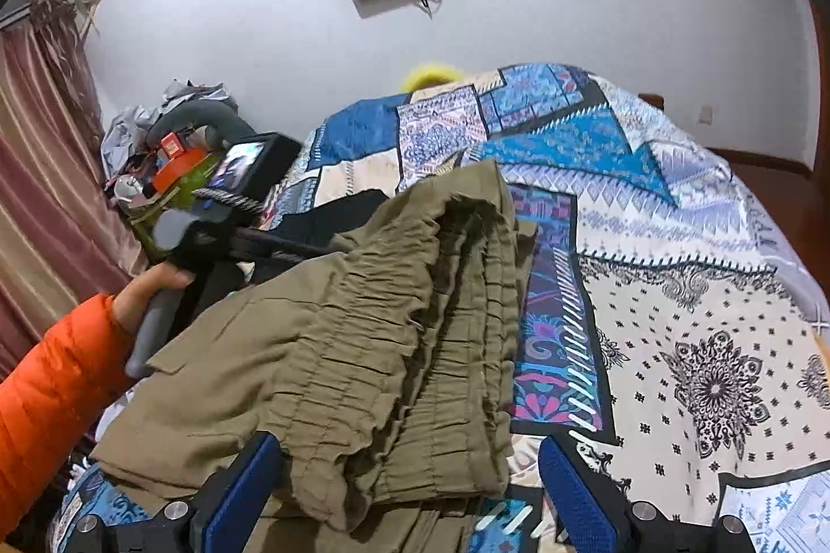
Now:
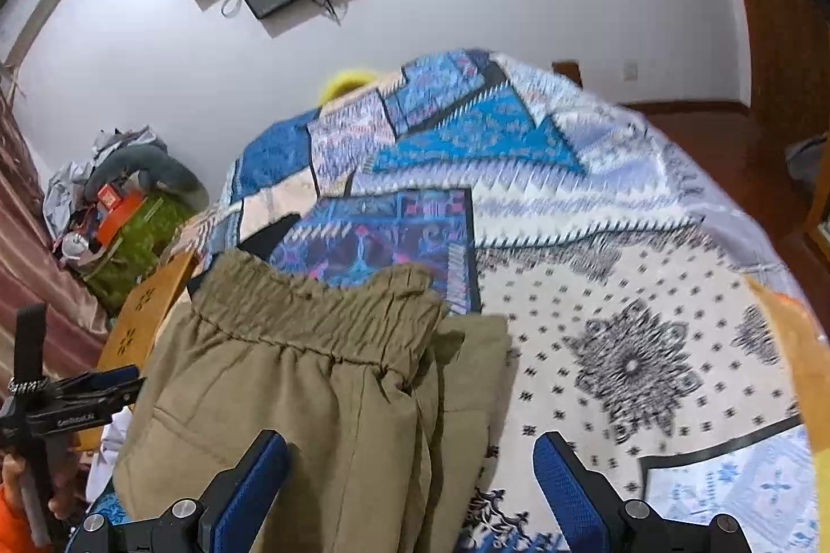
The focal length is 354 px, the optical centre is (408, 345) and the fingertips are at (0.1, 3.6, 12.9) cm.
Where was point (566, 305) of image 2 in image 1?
[659, 324]
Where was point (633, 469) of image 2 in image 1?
[714, 483]
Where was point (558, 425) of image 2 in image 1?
[666, 428]
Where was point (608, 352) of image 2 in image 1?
[694, 374]
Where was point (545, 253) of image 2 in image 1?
[640, 273]
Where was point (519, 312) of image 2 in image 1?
[624, 321]
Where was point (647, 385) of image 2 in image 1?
[728, 409]
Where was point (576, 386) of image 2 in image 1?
[675, 397]
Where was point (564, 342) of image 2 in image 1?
[662, 356]
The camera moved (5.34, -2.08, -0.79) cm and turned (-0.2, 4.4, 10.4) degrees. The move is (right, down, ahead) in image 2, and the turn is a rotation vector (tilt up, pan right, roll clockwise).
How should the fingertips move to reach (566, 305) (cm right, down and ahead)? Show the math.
In image 1: (659, 324)
Lens distortion: too large to triangulate
Depth by eye ≈ 25.1 cm
Right of the camera ≈ 12.1 cm
Down from the camera ≈ -3.1 cm
Offset = (right, down, depth) - fingertips = (12.1, -3.1, 25.1) - (0.1, 3.6, 12.9) = (12.0, -6.7, 12.2) cm
Between the fingers? no
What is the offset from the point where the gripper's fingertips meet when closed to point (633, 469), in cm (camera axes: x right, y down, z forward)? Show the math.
In image 1: (714, 483)
Lens distortion: too large to triangulate
Depth by eye ≈ 15.7 cm
Right of the camera ≈ 12.4 cm
Down from the camera ≈ 6.8 cm
Offset = (right, down, depth) - fingertips = (12.4, 6.8, 15.7) - (0.1, 3.6, 12.9) = (12.3, 3.2, 2.8) cm
Between the fingers? no
